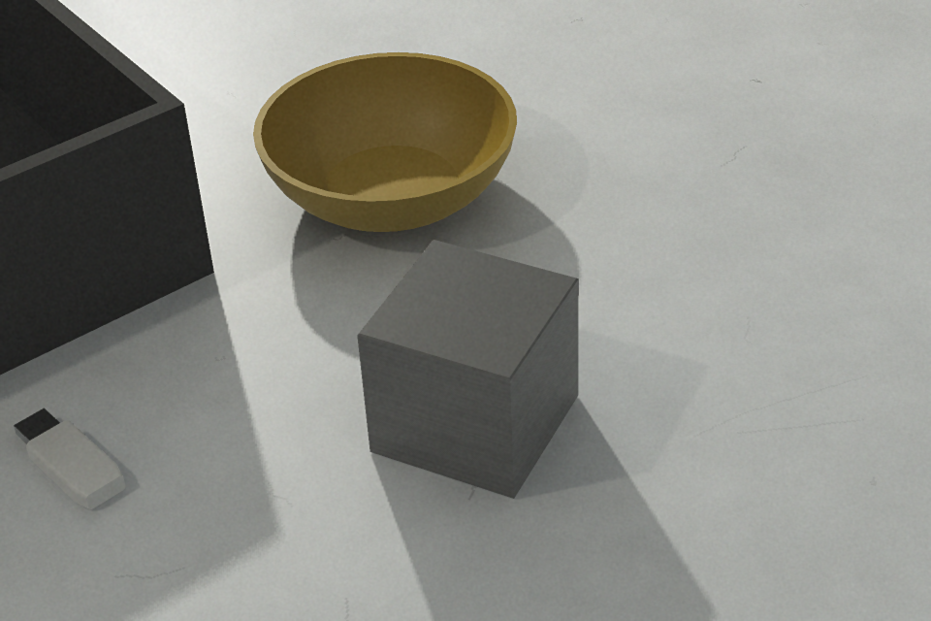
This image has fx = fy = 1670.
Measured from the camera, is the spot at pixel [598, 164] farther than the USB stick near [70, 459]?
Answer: yes
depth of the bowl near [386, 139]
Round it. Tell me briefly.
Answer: Maybe 0.68 m.
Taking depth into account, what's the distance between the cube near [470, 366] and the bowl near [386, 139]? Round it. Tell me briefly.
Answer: About 0.20 m apart.
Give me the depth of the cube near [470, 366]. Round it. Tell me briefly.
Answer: Maybe 0.50 m.
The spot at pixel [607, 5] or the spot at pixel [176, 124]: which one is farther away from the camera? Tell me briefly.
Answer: The spot at pixel [607, 5] sits farther back.
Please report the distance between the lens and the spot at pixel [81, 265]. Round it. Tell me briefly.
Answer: The spot at pixel [81, 265] sits about 0.58 m away.
